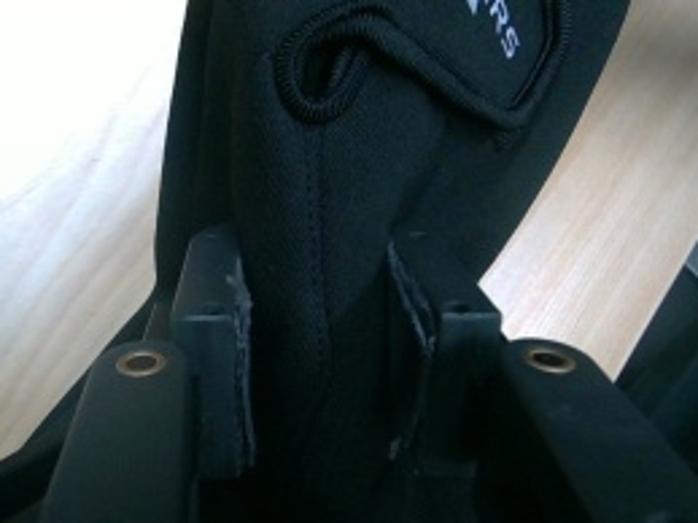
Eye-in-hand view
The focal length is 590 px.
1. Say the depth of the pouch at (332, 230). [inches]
roughly 3.7 in
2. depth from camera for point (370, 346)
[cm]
roughly 9.8 cm
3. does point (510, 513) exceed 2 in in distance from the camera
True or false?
true
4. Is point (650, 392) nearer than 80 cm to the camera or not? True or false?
true
